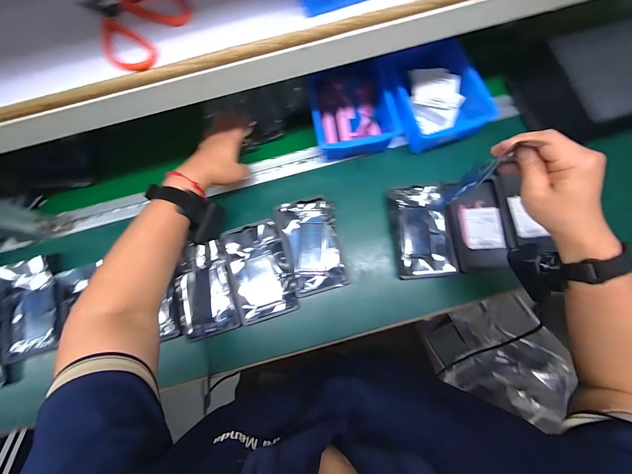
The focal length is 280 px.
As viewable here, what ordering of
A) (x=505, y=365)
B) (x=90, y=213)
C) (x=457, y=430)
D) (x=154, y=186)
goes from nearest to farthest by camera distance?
(x=457, y=430) → (x=154, y=186) → (x=90, y=213) → (x=505, y=365)

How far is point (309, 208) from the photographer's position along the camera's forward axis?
0.474 m

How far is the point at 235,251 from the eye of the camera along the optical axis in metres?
0.462

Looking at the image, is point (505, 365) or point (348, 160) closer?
point (348, 160)

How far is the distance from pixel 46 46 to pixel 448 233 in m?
0.851

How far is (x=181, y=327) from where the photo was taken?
0.438 metres

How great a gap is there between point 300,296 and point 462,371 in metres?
0.547

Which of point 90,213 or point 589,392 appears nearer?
point 589,392

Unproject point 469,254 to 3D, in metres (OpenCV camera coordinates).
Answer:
(0.251, 0.028, 0.450)

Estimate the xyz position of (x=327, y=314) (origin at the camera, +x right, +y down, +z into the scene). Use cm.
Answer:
(1.8, 12.5, 44.3)

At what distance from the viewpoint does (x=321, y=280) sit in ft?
1.486

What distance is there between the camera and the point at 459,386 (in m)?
0.708

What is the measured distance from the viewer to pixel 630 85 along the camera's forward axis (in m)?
0.413

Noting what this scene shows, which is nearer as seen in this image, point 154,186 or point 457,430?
point 457,430

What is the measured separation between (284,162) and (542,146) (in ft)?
1.220

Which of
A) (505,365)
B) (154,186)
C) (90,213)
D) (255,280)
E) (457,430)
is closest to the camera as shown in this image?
(457,430)

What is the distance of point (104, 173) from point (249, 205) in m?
0.294

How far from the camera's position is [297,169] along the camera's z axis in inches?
19.98

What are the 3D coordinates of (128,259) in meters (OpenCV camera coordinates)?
(-0.216, 0.025, 0.317)

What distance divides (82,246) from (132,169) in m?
0.181

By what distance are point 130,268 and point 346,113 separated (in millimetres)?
407

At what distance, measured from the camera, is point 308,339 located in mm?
437

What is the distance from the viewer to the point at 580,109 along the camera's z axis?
418mm
